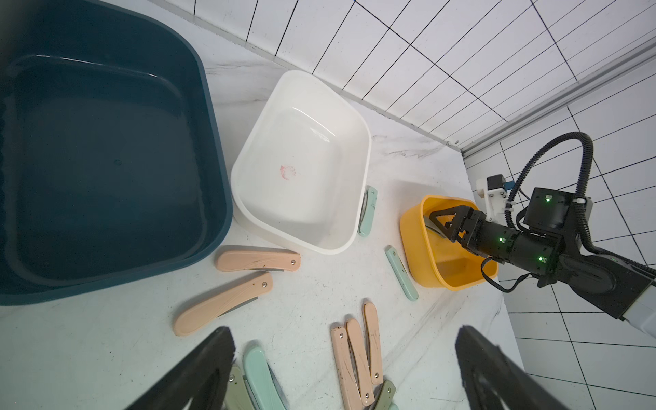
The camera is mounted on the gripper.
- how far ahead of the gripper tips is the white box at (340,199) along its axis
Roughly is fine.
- around 27 centimetres
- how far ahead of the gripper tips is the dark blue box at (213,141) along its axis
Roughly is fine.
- around 17 centimetres
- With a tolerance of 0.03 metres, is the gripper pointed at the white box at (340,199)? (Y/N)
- N
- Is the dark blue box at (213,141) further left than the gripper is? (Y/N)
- Y
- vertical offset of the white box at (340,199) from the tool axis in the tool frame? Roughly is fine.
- down 7 centimetres
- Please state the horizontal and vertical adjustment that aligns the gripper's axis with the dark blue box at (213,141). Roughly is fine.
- left 13 centimetres, then up 4 centimetres
